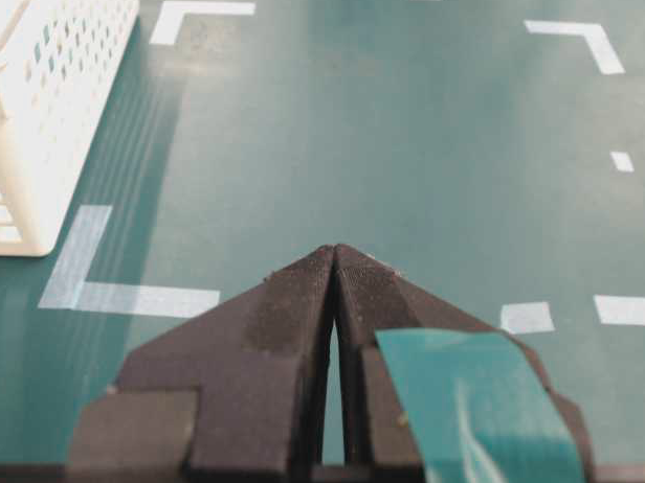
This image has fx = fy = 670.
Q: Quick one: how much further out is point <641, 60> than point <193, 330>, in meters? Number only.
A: 0.413
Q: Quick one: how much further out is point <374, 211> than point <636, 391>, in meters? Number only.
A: 0.070
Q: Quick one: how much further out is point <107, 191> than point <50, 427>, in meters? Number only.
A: 0.097
